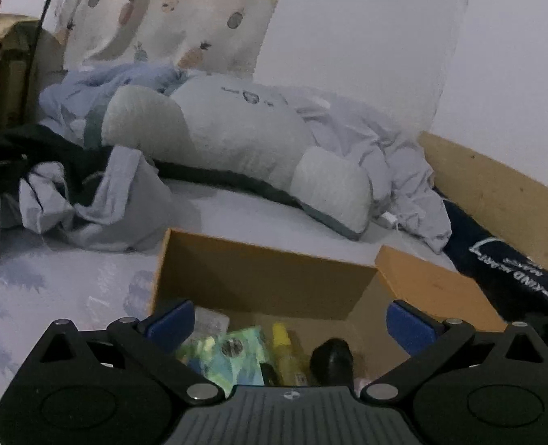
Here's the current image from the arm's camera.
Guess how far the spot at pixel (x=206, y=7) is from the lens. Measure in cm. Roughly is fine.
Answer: 112
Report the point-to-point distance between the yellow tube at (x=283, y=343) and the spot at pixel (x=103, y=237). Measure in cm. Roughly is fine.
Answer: 30
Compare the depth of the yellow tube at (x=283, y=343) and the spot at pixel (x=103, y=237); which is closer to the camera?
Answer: yellow tube at (x=283, y=343)
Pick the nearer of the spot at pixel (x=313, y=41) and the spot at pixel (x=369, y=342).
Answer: spot at pixel (x=369, y=342)
